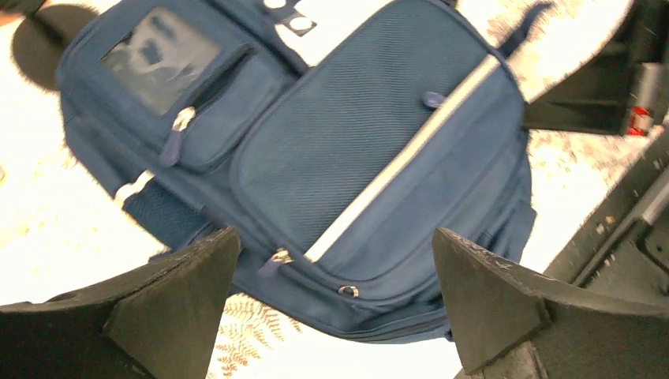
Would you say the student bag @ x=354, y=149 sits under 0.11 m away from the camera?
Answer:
no
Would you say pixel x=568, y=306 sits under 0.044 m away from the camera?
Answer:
no
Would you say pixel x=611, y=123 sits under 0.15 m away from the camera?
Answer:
no
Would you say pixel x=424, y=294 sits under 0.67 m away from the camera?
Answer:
yes
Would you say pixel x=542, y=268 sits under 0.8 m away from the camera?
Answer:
yes
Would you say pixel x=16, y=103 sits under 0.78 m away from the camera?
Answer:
yes
